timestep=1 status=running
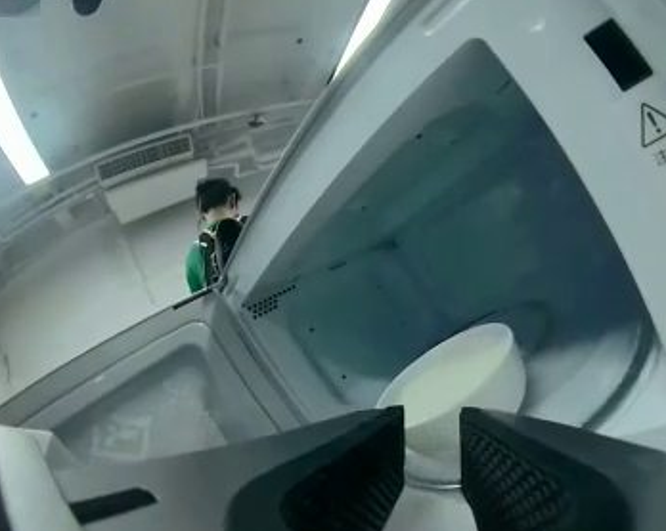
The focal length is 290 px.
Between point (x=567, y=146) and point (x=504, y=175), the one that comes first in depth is point (x=567, y=146).
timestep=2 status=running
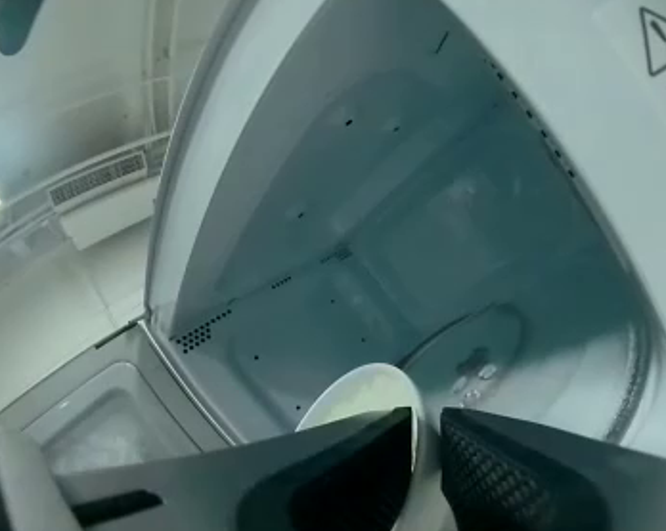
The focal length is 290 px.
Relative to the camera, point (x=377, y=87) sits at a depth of 5in.
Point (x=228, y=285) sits 10in from the camera.
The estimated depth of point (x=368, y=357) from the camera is 14in.
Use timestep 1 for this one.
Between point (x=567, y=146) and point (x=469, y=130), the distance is 8in.
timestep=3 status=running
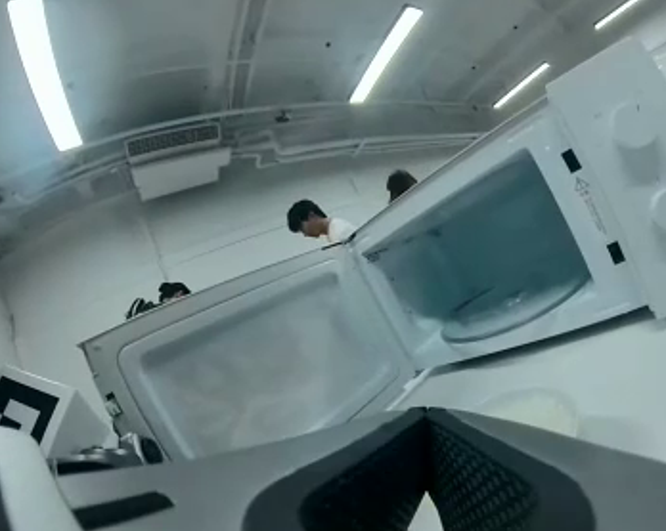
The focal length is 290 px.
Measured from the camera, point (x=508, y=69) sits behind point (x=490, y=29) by 33in.
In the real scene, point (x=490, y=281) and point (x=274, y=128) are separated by 145in, point to point.
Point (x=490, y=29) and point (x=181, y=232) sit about 193in from each other.
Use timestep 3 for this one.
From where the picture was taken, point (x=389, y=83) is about 151in away.
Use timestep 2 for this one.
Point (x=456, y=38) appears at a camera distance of 4in.
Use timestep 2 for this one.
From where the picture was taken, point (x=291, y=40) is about 3in away.
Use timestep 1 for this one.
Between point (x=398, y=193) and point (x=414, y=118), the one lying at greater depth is point (x=398, y=193).
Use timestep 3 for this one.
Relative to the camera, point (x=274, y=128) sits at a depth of 141in.
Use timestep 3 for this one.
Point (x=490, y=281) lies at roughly 20in from the camera.
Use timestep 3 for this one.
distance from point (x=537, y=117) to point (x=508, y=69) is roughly 227in
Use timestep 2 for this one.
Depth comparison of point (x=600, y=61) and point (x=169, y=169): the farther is point (x=169, y=169).
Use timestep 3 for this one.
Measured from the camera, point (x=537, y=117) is 8in away.
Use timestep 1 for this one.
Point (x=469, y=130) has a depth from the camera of 9in.
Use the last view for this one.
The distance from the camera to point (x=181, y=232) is 130in.
